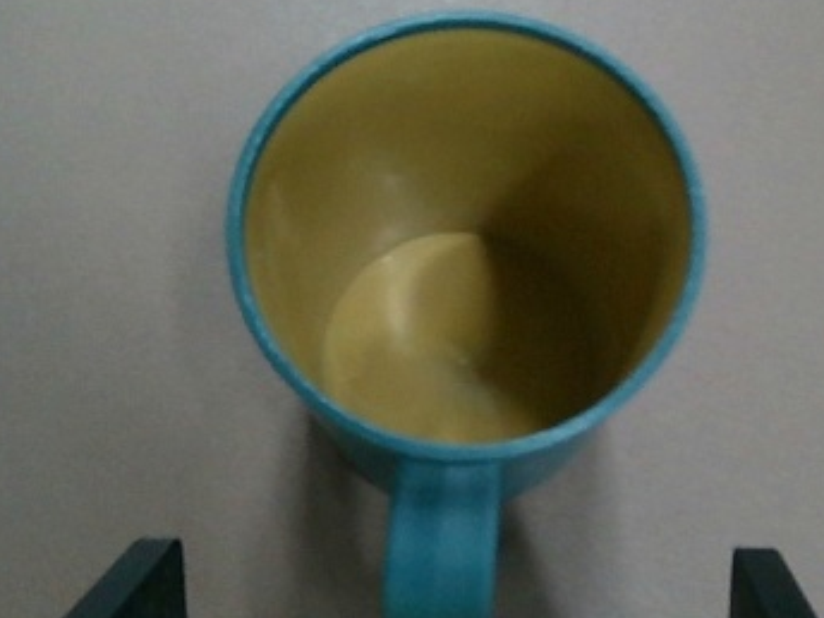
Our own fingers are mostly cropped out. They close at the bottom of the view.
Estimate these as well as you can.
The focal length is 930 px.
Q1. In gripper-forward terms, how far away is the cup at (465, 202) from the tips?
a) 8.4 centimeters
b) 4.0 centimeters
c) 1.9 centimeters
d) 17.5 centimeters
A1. a) 8.4 centimeters

